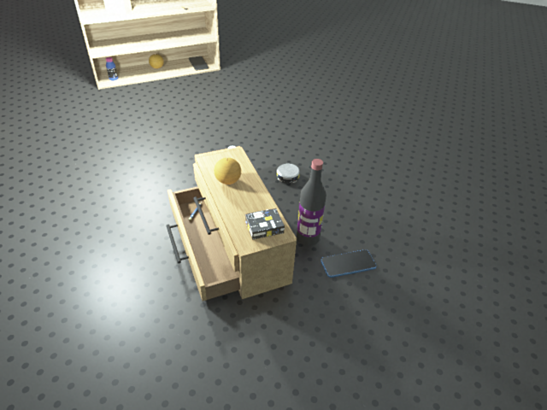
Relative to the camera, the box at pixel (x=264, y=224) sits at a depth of 3.6 feet.
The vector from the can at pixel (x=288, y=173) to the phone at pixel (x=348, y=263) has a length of 1.4 feet.
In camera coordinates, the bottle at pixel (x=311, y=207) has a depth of 4.0 feet.
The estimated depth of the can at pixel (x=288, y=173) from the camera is 5.1 feet.
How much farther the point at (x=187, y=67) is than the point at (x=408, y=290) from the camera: 3.4 feet.
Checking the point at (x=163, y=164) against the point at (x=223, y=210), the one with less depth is the point at (x=223, y=210).
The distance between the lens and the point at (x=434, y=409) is 3.2 feet.
